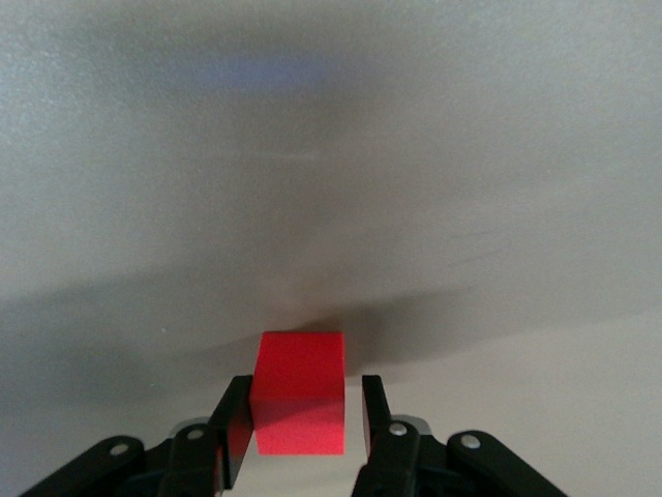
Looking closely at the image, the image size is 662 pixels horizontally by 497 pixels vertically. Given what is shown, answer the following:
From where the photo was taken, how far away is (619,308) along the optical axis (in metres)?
0.164

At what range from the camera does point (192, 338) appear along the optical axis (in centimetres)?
17.3

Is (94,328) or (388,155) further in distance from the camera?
(94,328)

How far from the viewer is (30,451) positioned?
0.215 meters

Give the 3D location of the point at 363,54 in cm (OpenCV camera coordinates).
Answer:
(0.9, -5.7, 11.6)

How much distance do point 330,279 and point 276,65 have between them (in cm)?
7.8

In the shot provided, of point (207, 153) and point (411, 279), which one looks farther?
point (411, 279)

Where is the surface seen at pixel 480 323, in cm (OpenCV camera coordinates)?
(6.2, 3.1, 16.8)

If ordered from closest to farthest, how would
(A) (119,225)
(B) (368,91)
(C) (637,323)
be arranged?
(B) (368,91) → (A) (119,225) → (C) (637,323)

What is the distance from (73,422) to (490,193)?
0.740 feet

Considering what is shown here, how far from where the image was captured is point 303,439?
151mm

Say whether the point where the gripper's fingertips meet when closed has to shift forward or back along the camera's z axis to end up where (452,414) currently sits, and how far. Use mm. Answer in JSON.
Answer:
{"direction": "forward", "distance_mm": 35}

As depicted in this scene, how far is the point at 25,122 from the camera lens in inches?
4.94

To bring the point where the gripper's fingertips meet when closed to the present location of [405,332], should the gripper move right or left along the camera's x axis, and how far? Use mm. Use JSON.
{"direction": "right", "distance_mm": 42}

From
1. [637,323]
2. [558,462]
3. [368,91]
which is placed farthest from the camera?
[558,462]

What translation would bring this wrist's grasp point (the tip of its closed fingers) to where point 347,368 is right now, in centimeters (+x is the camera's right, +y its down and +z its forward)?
(1.7, -0.6, 1.8)

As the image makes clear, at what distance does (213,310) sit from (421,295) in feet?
0.278

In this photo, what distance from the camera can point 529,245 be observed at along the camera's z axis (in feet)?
0.488

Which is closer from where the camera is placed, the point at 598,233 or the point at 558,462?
the point at 598,233

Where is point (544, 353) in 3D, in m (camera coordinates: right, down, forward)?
(0.094, 0.046, 0.177)

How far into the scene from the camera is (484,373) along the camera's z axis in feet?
0.602

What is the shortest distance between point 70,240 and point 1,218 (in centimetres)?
2.4

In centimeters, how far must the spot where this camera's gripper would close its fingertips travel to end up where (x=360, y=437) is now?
6.4

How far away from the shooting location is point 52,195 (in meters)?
0.138

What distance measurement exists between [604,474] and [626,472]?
1.2 centimetres

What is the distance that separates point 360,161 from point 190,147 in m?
0.055

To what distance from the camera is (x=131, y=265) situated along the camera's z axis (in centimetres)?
15.3
